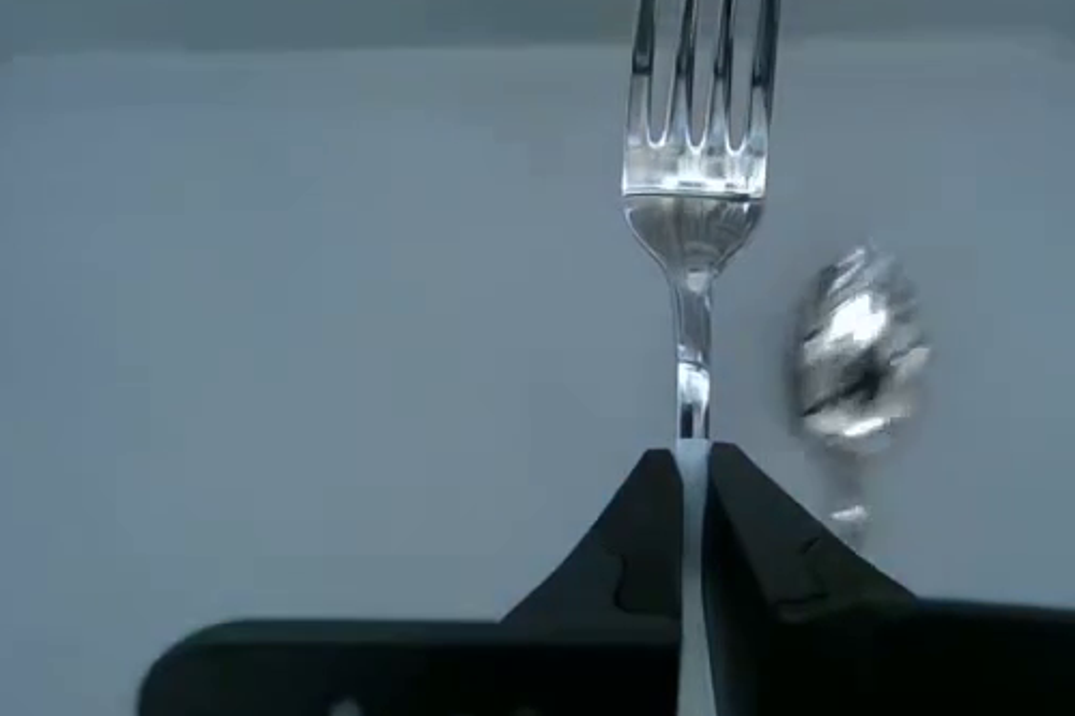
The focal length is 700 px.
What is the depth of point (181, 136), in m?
0.225
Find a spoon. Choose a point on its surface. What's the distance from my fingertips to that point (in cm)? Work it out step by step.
Where the fingertips would meet: pixel (672, 480), depth ≈ 10.9 cm
Spoon: pixel (863, 349), depth ≈ 18.9 cm
Ahead = object depth - fingertip depth = 18.9 - 10.9 = 8.0 cm
Right of the fingertips ≈ 6.0 cm
Down from the fingertips ≈ -2.2 cm
Distance = √(ahead² + right² + down²) = √(8.0² + 6.0² + (-2.2)²) = 10.2 cm
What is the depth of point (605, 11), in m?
0.218
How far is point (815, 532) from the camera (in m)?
0.076
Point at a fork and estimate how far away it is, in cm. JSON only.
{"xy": [691, 173], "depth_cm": 11.2}
